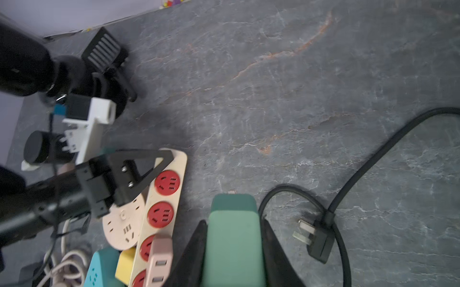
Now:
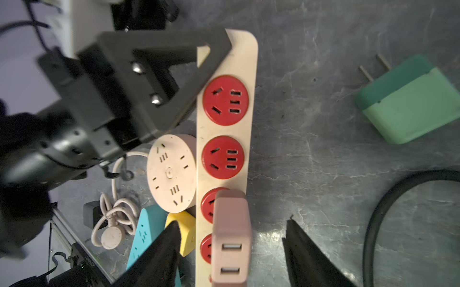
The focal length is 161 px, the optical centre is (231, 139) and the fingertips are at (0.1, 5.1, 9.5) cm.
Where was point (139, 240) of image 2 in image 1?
[89, 284]
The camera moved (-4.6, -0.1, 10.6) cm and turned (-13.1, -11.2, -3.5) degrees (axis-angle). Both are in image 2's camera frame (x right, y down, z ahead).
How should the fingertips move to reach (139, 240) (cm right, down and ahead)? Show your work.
In image 1: (89, 284)
Lens distortion: small, but non-square pixels can throw off triangulation
Depth by eye ~ 24.6 cm
Right of the camera ~ -14.0 cm
Down from the camera ~ 14.4 cm
From the fingertips = (right, down, depth) - fingertips = (-14.0, 14.4, 24.6) - (0.1, 5.1, 9.5) = (-14.1, 9.3, 15.1) cm
Between the fingers? no
